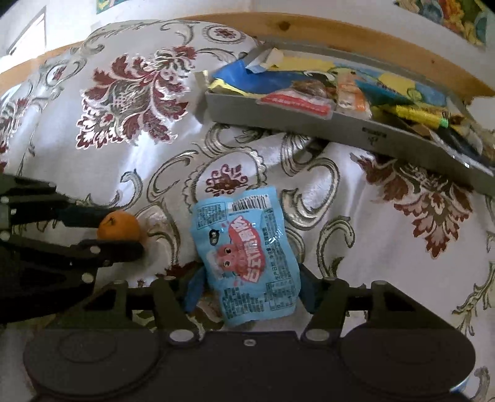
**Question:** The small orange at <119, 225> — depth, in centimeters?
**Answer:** about 15.5cm

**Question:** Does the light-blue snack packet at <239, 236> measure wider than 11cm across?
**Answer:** no

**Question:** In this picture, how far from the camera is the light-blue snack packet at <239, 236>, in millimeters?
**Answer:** about 137mm

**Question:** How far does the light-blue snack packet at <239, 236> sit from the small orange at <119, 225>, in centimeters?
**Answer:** about 9.4cm

